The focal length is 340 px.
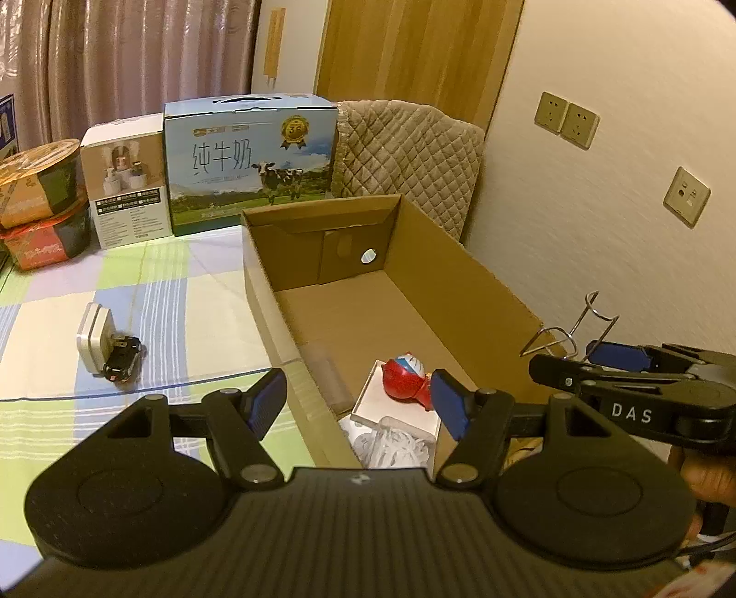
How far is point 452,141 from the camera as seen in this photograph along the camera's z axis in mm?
744

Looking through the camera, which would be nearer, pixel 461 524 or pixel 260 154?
pixel 461 524

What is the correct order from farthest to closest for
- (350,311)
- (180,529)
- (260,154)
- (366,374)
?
(260,154), (350,311), (366,374), (180,529)

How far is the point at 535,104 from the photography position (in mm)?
681

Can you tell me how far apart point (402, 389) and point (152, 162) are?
1.489ft

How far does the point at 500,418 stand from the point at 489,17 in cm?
91.1

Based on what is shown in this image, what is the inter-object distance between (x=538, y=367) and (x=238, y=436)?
186 mm

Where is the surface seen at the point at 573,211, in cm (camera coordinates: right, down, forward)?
(49.2, -18.5, 66.9)

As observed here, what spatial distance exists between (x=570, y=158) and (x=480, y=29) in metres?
0.38

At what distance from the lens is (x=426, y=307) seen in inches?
17.76

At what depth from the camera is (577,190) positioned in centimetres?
64.9

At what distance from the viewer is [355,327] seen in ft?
1.41

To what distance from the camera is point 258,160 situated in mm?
494

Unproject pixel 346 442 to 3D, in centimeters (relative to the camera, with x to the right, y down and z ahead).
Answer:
(-0.7, 8.3, 17.8)

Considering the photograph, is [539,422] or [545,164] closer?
[539,422]

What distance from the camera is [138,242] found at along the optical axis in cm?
47.5

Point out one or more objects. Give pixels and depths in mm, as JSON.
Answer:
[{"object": "blue milk carton case", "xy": [251, 161], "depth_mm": 490}, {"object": "checked tablecloth", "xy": [184, 295], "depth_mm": 417}, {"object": "flat white card", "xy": [368, 405], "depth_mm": 332}, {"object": "white plug adapter", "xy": [94, 338], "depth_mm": 272}, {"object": "cardboard box", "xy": [465, 276], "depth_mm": 374}, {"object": "smaller white box", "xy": [127, 182], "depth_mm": 406}]

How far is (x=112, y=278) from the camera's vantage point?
0.41 metres
